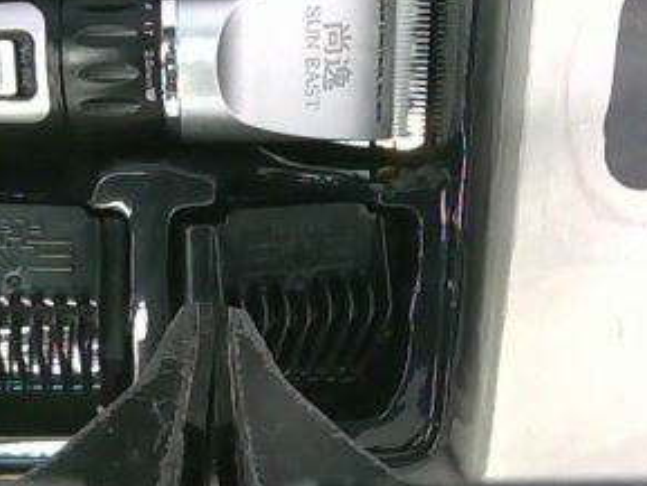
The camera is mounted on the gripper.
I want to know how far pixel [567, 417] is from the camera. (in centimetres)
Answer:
20 cm.
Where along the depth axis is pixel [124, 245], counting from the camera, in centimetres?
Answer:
18 cm.
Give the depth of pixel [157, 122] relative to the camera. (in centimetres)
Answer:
18 cm.
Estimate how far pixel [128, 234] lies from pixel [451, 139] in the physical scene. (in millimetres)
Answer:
70 mm.
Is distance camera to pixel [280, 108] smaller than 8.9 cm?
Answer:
No.
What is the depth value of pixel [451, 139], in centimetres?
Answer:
18 cm.
